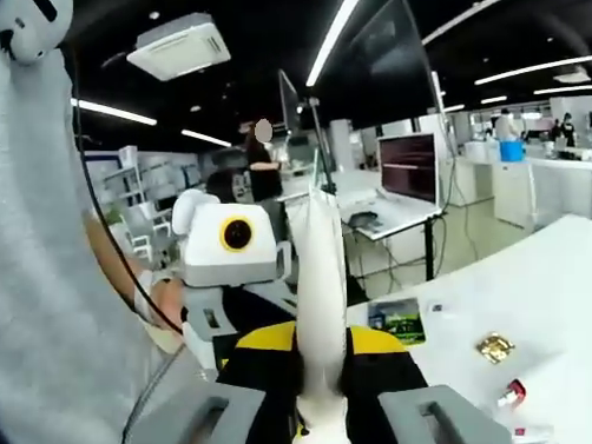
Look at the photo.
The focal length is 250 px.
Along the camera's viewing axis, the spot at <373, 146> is 4.73 m out.
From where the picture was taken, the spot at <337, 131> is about 4.62 m away.
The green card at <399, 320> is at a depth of 0.46 m.
